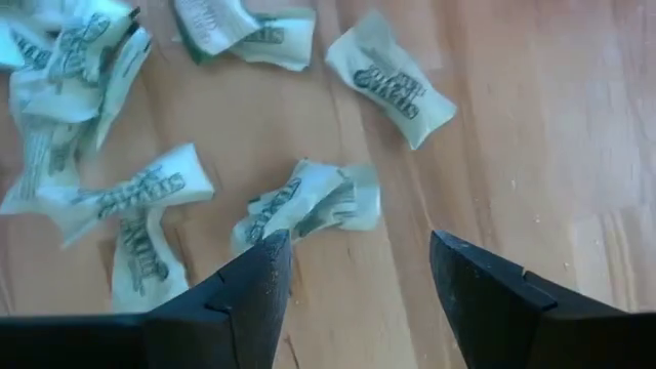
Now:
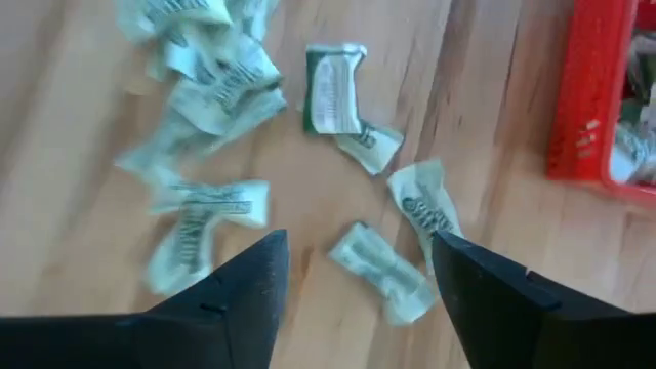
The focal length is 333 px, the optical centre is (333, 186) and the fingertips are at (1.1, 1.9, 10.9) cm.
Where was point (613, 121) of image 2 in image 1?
out of view
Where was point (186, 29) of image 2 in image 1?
out of view
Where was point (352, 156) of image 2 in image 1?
[266, 63]
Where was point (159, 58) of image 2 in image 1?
out of view
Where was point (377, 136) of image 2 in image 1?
[283, 24]
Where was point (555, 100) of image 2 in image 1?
out of view
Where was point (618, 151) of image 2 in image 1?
out of view
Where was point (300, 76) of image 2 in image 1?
out of view
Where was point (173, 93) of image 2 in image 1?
[12, 97]
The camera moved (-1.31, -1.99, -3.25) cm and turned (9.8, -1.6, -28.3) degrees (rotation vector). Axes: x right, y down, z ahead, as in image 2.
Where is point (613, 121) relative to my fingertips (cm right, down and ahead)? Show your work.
Match in image 1: out of view, so can't triangulate
Depth by eye ≈ 14.7 cm
Right of the camera = (x - centre x) · depth / focal length = (613 - 333) · 14.7 / 333 = 12.4 cm
Down from the camera = (y - centre y) · depth / focal length = (121 - 186) · 14.7 / 333 = -2.9 cm
From the fingertips = (right, down, depth) - fingertips = (12.4, -2.9, 14.7) - (1.1, 1.9, 10.9) = (11.3, -4.8, 3.8) cm
Is that point where the fingertips would close? no
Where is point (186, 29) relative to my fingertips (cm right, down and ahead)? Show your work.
Match in image 1: out of view, so can't triangulate
Depth by eye ≈ 18.5 cm
Right of the camera ≈ -8.3 cm
Down from the camera ≈ -8.8 cm
From the fingertips = (right, down, depth) - fingertips = (-8.3, -8.8, 18.5) - (1.1, 1.9, 10.9) = (-9.4, -10.7, 7.6) cm
Is that point where the fingertips would close? no
